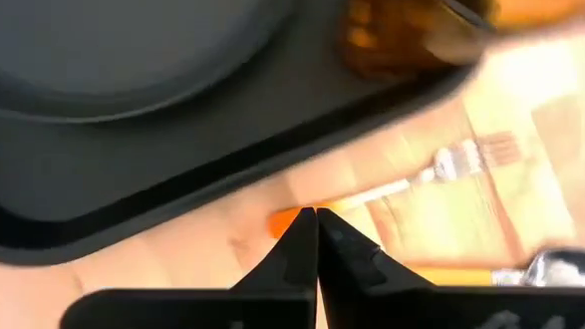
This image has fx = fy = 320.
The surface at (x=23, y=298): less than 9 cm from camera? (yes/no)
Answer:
no
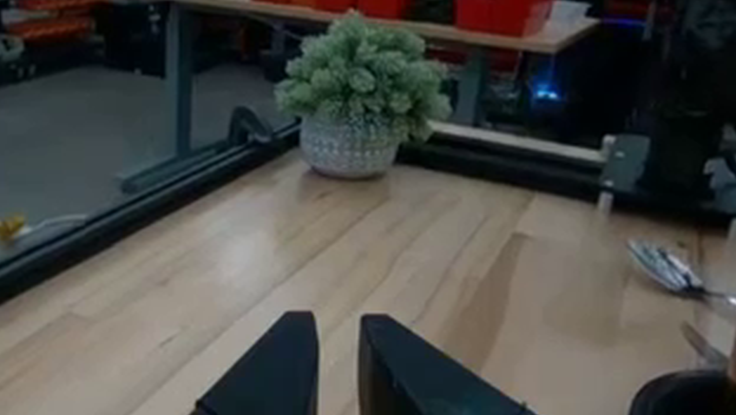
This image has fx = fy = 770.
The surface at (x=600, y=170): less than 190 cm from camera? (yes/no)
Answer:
yes
